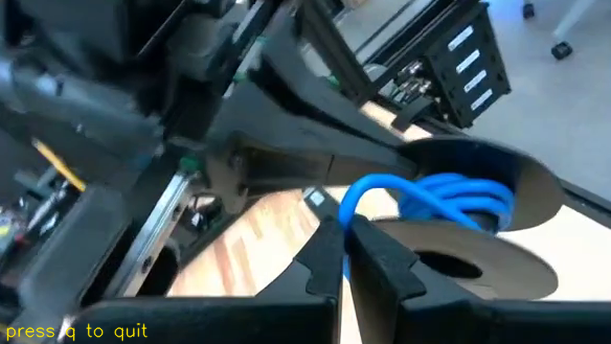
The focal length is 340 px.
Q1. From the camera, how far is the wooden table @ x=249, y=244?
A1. 489mm

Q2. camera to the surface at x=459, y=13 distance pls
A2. 515mm

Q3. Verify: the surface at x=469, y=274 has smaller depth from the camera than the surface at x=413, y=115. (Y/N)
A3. Y

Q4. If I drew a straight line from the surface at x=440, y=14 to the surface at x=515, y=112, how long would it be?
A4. 958mm

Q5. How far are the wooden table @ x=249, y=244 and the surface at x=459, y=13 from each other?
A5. 470mm

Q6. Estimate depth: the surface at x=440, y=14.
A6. 527mm

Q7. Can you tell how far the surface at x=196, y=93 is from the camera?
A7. 125mm

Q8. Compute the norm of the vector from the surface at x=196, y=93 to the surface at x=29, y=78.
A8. 70mm

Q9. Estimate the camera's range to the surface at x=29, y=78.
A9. 134mm

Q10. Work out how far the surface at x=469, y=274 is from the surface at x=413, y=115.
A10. 342mm

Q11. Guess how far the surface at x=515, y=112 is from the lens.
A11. 1282mm

